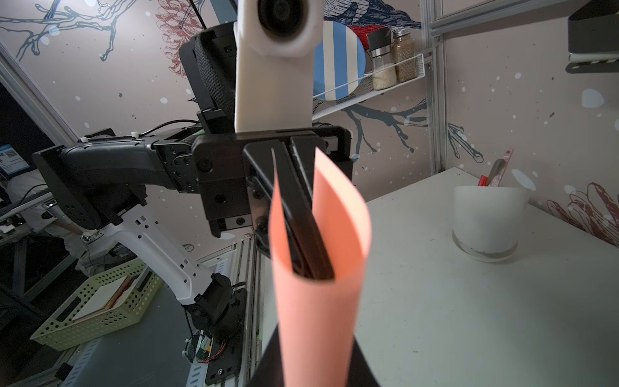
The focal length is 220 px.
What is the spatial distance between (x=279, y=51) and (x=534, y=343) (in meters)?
0.51

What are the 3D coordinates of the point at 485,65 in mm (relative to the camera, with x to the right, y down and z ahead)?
(438, -293, 543)

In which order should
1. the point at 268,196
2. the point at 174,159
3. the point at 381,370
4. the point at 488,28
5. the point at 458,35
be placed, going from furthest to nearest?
the point at 458,35 > the point at 488,28 > the point at 381,370 > the point at 174,159 > the point at 268,196

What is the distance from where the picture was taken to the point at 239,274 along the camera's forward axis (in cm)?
66.6

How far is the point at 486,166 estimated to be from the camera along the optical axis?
0.64 meters

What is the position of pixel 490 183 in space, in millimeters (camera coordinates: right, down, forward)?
(392, -16, 474)

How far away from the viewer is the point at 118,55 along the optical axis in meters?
0.53

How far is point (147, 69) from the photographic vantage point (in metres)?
0.56

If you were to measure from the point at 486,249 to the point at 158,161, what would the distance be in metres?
0.58

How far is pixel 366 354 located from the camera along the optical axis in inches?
15.40

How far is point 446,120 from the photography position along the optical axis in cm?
72.5

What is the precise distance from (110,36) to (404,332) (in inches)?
34.63

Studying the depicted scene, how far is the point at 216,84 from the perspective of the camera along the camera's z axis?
0.18 m

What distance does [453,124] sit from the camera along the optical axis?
2.310 ft

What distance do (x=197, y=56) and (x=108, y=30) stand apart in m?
0.56

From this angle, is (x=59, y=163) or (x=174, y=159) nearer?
(x=174, y=159)

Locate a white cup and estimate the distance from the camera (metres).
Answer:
(488,220), 0.405 metres

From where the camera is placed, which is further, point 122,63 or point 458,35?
point 458,35

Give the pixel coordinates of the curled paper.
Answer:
(322, 308)
